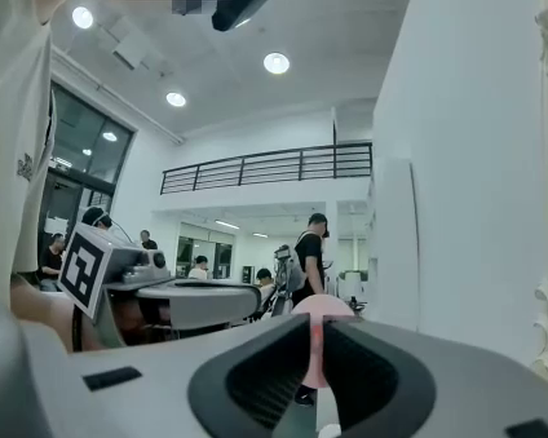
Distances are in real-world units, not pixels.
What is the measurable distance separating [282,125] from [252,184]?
1.673 meters

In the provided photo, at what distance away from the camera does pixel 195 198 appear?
5.072 meters

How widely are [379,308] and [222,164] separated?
15.922ft

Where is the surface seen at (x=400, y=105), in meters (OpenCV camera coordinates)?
(0.946, -0.914, 1.186)

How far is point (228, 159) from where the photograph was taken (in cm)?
490.5

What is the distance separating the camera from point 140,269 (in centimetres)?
18.5

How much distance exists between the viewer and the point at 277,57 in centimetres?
328.5

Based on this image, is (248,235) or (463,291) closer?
(463,291)

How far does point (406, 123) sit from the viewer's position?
3.561 feet

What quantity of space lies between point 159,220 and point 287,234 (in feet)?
12.994

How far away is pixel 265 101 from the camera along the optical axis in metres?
4.535

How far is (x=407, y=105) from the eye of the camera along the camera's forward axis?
39.18 inches

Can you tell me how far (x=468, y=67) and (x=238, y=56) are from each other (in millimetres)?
4636

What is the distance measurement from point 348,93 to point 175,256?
22.742 feet

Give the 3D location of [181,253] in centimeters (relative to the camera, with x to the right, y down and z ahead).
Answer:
(-314.0, 115.5, 647.6)

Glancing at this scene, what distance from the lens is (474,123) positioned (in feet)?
1.136

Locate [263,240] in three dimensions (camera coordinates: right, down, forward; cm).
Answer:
(-34.3, 66.6, 596.5)

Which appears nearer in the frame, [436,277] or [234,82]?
[436,277]

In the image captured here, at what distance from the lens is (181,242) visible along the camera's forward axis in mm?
6528

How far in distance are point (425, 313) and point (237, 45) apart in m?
5.098

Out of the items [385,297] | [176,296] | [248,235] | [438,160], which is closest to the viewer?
[176,296]

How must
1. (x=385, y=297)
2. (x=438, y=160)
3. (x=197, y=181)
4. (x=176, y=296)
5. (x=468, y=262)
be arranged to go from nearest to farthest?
(x=176, y=296)
(x=468, y=262)
(x=438, y=160)
(x=385, y=297)
(x=197, y=181)

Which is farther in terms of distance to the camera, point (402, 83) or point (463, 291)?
point (402, 83)
